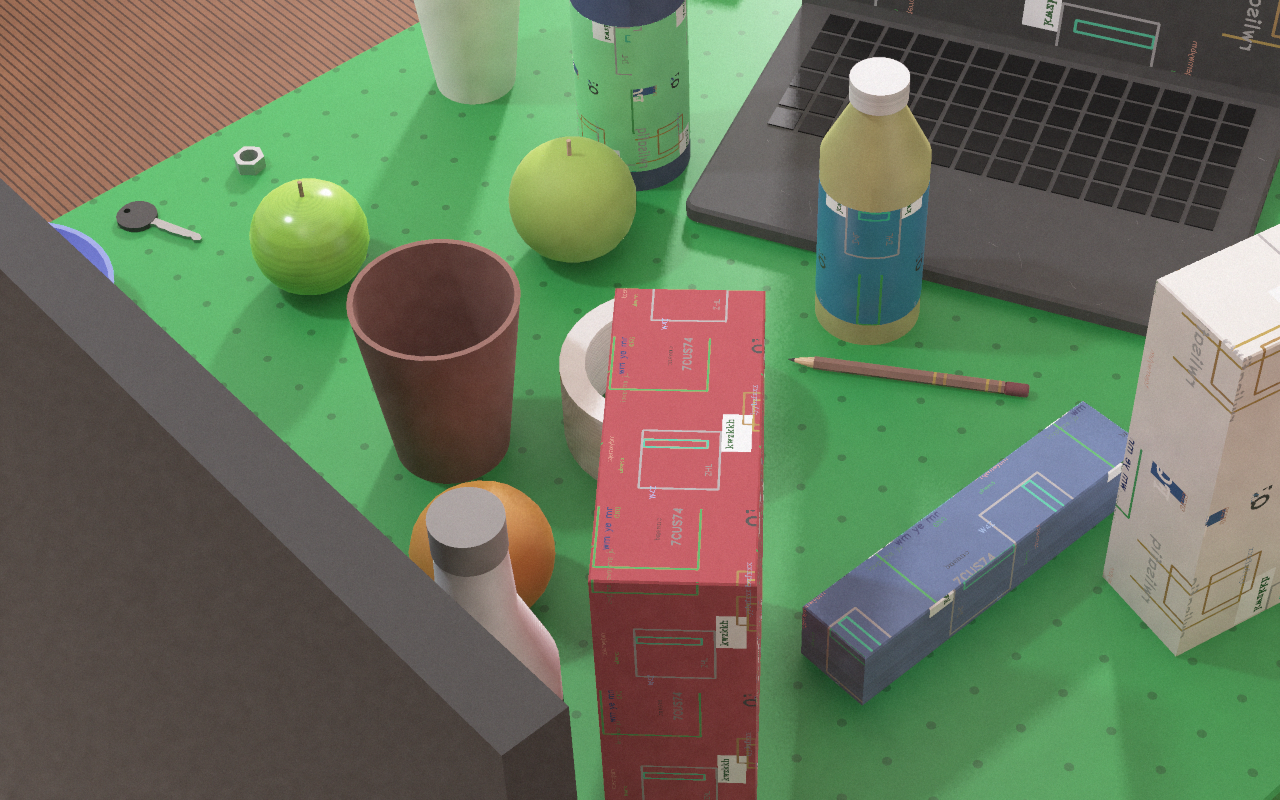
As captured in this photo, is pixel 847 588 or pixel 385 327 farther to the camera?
pixel 385 327

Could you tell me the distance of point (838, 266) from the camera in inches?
47.46

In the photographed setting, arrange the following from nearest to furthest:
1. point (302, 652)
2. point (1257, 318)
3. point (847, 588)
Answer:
point (302, 652), point (1257, 318), point (847, 588)

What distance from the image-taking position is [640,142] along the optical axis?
4.277 ft

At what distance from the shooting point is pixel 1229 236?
1271mm

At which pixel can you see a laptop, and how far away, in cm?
[1030,139], 133.1 cm

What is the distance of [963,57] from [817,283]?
0.229m

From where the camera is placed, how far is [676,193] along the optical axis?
1.328m

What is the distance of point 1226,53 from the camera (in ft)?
4.386

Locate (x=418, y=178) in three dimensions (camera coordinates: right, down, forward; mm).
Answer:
(-130, -130, 1344)

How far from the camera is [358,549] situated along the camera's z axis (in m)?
0.563

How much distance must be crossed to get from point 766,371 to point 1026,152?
0.222 m

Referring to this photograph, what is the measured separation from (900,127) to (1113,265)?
0.590ft

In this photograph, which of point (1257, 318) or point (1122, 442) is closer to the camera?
point (1257, 318)

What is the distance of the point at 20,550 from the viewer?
2.652 feet

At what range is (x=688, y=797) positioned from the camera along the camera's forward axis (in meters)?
0.965

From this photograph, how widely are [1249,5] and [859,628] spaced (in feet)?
1.590

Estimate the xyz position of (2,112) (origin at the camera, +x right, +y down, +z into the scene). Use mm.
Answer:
(-725, -327, 2614)
